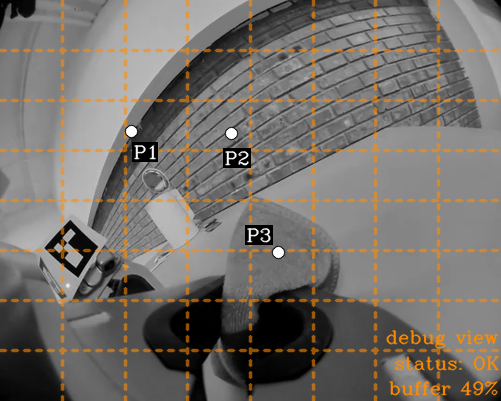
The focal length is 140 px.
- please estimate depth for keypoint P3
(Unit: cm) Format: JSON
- {"estimate_cm": 9.1}
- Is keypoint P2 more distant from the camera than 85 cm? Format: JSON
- {"estimate": false}
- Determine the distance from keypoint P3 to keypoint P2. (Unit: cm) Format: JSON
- {"estimate_cm": 57.5}
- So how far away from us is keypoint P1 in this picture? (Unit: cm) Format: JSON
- {"estimate_cm": 59.7}
